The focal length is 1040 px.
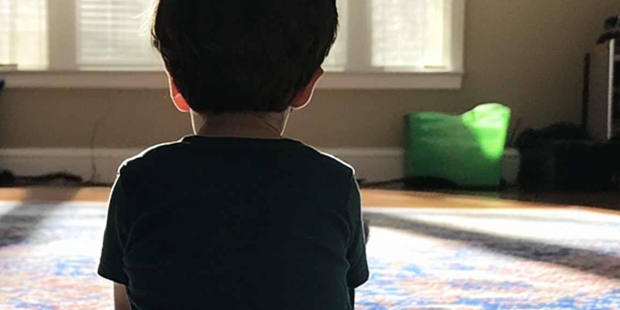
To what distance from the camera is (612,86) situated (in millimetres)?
4996

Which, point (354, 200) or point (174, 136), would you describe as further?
point (174, 136)

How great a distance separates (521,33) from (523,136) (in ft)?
1.77

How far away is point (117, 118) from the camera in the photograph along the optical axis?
5.27 m

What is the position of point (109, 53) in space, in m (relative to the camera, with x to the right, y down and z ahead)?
(-1.00, -0.51, 5.22)

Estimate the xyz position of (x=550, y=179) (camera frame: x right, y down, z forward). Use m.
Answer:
(1.13, 0.12, 5.03)

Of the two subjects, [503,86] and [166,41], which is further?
[503,86]

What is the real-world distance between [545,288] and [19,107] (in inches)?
154

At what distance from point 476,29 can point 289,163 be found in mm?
4797

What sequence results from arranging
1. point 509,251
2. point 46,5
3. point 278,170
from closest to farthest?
point 278,170
point 509,251
point 46,5

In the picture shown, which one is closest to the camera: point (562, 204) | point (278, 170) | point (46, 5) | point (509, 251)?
point (278, 170)

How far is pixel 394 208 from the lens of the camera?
3566 mm

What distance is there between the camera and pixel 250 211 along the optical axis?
27.3 inches

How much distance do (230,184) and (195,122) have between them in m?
0.10

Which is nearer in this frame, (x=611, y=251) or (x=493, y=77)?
(x=611, y=251)

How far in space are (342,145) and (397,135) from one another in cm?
29

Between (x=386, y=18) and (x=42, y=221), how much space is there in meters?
2.80

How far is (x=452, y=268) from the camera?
6.68 ft

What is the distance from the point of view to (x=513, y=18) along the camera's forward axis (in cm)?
541

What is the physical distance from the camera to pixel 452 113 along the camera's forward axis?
542 centimetres

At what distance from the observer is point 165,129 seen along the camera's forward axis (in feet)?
17.4

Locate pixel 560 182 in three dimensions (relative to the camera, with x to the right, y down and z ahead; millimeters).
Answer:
(1172, 133, 4976)

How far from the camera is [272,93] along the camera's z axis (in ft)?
2.40
